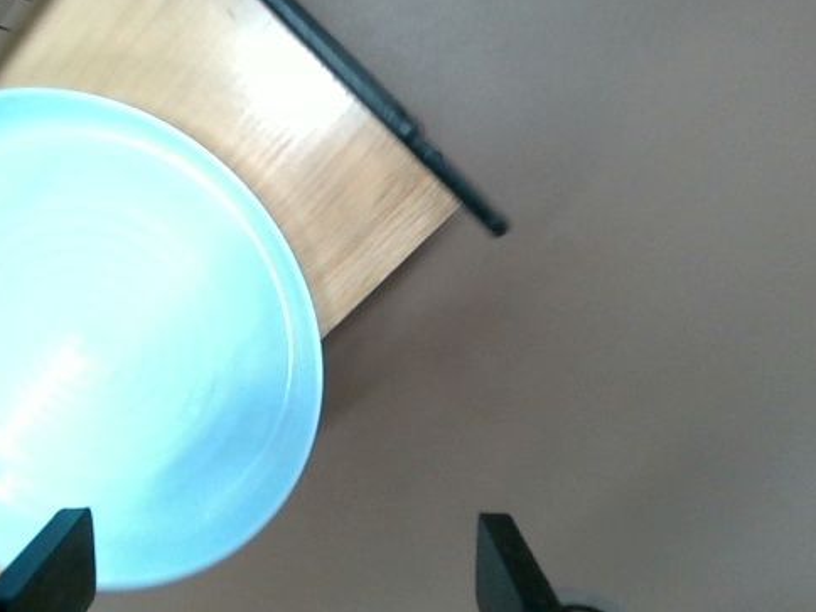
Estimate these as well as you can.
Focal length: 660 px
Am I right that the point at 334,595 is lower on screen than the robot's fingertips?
yes
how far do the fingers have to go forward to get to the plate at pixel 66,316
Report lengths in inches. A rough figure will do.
4in
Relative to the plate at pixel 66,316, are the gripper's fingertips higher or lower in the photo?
lower
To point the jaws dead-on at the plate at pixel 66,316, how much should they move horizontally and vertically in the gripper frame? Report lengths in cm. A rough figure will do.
left 9cm, up 4cm
